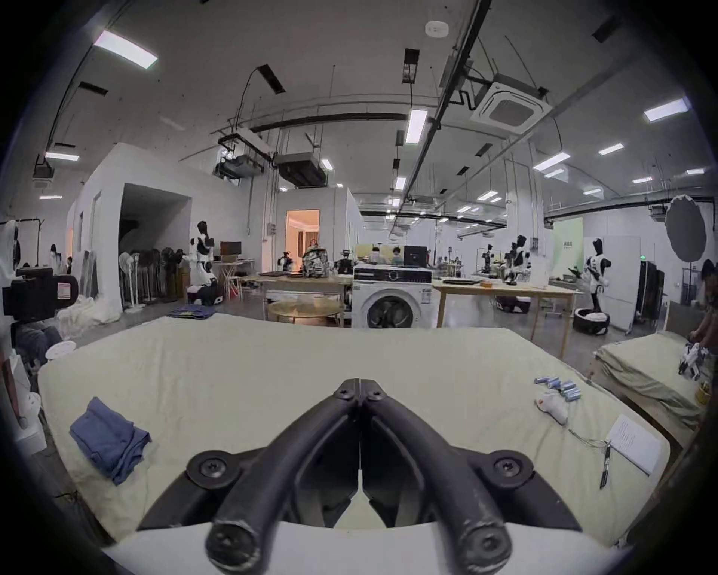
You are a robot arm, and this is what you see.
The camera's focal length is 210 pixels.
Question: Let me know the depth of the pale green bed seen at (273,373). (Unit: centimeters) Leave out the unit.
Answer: 60.9

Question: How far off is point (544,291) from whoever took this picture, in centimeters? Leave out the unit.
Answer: 145.7

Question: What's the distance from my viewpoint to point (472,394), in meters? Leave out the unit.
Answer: 0.503

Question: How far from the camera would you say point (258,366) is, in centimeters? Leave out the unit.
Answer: 63.6

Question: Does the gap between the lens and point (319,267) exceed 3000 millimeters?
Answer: No

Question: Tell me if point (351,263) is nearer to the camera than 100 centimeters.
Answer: No

